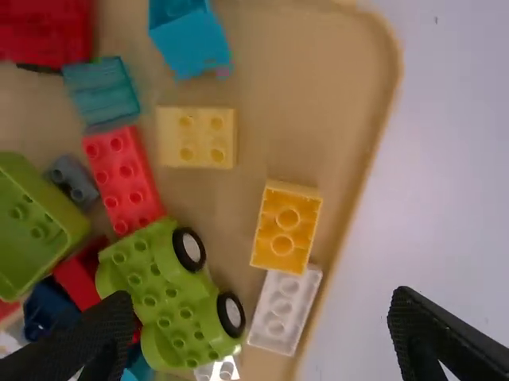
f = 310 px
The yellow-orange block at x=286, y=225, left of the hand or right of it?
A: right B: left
A
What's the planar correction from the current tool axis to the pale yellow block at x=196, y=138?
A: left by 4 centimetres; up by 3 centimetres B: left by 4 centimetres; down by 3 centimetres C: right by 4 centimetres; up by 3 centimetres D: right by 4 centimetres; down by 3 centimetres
A
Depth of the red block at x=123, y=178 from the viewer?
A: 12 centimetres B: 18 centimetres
B
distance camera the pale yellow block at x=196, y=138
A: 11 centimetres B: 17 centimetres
B
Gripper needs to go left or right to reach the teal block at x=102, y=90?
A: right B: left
B
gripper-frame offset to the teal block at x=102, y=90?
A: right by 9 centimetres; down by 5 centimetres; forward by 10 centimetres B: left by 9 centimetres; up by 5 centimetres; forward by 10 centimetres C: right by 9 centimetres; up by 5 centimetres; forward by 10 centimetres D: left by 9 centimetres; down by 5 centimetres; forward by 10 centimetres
B
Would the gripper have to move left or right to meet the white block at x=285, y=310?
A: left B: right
B
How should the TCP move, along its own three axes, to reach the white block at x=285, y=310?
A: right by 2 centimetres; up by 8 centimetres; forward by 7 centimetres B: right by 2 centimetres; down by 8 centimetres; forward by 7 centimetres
B
